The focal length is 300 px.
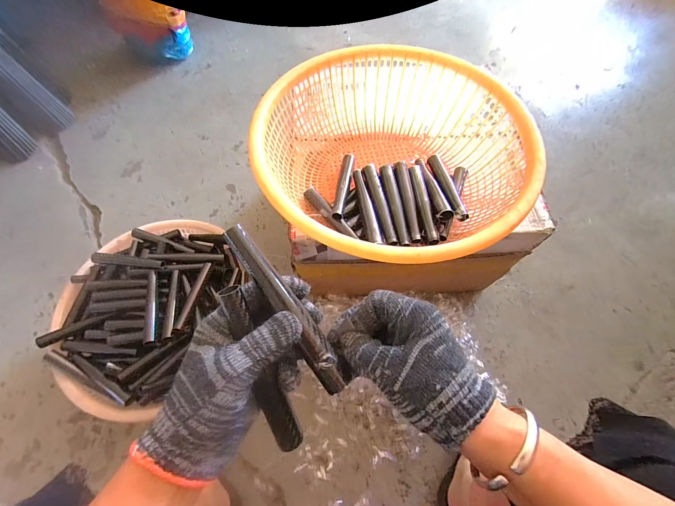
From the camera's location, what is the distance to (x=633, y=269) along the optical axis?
782 mm

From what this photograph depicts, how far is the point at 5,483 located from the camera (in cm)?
59.0

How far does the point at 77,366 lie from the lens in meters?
0.567

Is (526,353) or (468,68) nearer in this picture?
(468,68)

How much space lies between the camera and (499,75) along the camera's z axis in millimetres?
1108

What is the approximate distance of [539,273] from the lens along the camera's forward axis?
77.7cm

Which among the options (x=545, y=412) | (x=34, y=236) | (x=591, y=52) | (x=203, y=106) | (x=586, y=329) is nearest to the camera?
(x=545, y=412)

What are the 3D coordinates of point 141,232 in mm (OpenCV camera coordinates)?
(-440, -46, 678)

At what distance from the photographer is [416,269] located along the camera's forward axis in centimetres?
70.5

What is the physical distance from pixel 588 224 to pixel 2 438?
4.869ft

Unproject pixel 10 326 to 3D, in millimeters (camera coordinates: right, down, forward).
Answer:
(-774, 175, 713)

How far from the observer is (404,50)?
1.697ft

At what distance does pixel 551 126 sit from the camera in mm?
1007

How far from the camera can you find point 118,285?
612 millimetres

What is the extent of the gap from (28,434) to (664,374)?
1398mm

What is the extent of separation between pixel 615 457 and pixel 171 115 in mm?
1264

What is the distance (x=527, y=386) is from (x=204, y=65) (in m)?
1.415

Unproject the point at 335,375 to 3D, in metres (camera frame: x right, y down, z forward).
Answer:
(-0.001, 0.094, 0.230)

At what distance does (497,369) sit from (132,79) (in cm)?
144.7

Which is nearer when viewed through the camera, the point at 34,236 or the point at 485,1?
the point at 34,236

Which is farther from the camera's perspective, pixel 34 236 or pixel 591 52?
pixel 591 52

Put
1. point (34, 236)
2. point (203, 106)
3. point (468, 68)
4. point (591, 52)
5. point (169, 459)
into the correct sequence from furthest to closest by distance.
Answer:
1. point (591, 52)
2. point (203, 106)
3. point (34, 236)
4. point (468, 68)
5. point (169, 459)

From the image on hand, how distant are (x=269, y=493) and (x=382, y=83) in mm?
810
